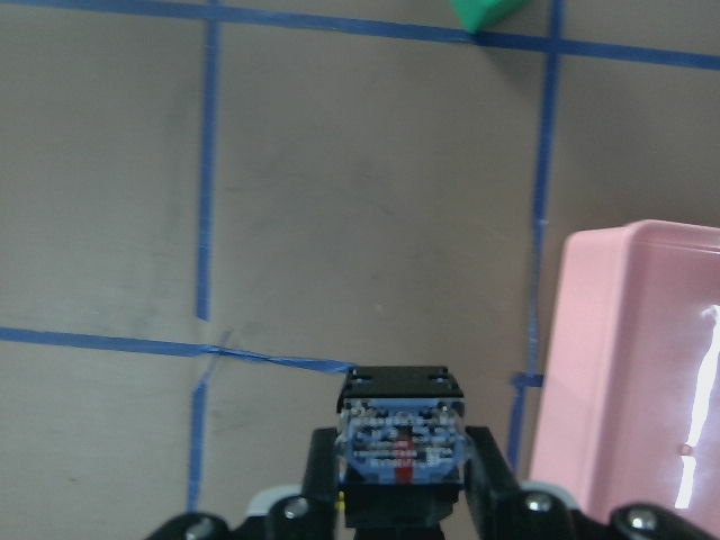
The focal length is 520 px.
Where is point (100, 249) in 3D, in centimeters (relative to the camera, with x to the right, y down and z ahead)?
(-18.7, -1.6, 37.4)

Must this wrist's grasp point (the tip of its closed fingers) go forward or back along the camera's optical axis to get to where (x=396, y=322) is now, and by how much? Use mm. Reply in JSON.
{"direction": "forward", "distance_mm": 220}

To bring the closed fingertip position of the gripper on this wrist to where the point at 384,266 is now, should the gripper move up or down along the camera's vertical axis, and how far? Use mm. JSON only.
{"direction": "up", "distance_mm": 62}

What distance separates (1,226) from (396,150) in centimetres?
28.7

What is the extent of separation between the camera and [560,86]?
14.21 inches

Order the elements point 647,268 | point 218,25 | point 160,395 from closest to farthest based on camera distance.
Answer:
1. point 647,268
2. point 218,25
3. point 160,395

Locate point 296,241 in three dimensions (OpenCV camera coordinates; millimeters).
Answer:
(-46, -22, 373)

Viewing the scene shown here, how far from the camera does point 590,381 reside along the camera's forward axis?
30.7 cm

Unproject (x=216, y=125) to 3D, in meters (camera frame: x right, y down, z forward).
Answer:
(-0.101, -0.102, 0.364)

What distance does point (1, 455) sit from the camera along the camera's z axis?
0.392 m

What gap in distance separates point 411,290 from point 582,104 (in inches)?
6.93

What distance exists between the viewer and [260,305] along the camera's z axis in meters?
0.379

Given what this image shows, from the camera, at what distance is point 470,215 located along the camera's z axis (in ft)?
1.218

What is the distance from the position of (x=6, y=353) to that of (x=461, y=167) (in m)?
0.358

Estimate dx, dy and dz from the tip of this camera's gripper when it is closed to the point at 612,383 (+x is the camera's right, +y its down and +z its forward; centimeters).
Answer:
(12.7, 0.4, 12.9)

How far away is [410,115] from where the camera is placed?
0.363 meters

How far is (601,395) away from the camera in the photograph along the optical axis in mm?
290

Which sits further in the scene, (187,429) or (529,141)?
(187,429)

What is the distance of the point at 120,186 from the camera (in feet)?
1.210

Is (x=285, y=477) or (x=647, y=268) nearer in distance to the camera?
(x=647, y=268)

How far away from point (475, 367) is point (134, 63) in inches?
12.68

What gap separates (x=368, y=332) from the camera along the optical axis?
1.249 feet

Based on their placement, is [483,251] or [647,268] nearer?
[647,268]

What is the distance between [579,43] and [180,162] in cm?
28.9

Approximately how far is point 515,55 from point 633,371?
225 millimetres

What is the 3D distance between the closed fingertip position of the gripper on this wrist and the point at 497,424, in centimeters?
25.1

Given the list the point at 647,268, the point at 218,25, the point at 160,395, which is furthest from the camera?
the point at 160,395
